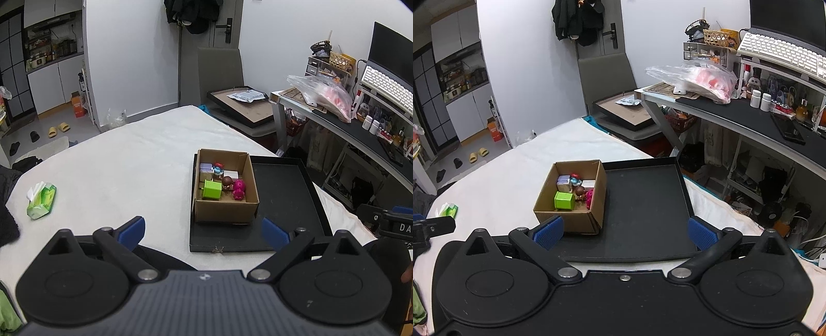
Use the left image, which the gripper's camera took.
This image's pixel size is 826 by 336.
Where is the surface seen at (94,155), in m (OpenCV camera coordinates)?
(-0.419, -0.065, 0.654)

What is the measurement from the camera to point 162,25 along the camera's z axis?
130.7cm

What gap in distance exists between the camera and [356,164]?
2.676 ft

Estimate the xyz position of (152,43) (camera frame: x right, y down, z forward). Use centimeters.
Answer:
(-46.0, -113.2, 137.3)

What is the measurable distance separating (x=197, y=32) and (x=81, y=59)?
5.425 ft

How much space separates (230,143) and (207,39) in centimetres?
108.8

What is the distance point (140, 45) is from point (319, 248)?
1.784m

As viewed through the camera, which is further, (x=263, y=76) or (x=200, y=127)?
(x=263, y=76)

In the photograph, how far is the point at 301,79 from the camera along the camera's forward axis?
545 millimetres

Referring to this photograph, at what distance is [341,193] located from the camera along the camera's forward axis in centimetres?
80.4

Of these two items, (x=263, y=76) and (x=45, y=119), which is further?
(x=45, y=119)

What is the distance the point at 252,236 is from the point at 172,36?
1.766 meters

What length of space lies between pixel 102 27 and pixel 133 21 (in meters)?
0.256

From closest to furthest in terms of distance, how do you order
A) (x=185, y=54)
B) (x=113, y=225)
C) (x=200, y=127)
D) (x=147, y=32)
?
1. (x=113, y=225)
2. (x=200, y=127)
3. (x=147, y=32)
4. (x=185, y=54)

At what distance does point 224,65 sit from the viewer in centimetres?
105.6

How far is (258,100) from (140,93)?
42.52 inches

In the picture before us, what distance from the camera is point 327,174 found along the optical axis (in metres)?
0.837

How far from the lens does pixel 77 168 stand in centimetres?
59.5

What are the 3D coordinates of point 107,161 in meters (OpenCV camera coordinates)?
(-0.349, -0.042, 0.633)

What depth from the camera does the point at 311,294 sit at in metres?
0.045

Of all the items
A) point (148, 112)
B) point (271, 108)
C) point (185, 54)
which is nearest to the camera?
point (271, 108)

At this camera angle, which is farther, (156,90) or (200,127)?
(156,90)

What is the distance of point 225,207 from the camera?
1.370 feet
